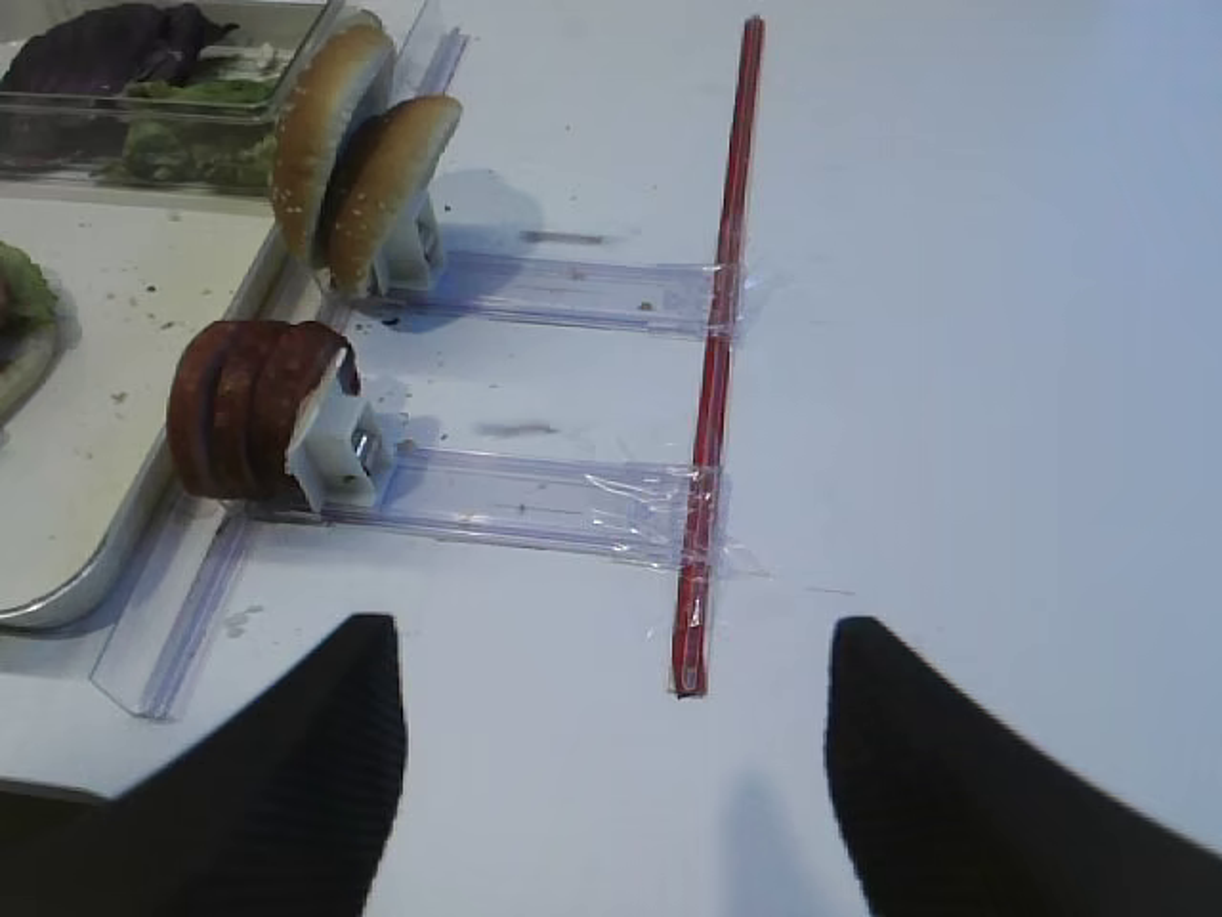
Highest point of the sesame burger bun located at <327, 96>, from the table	11 centimetres
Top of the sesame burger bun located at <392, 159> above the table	8 centimetres
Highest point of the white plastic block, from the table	5 centimetres
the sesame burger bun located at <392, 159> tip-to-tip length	8 centimetres
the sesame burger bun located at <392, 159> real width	3 centimetres
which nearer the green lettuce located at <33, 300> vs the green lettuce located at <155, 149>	The green lettuce located at <33, 300>
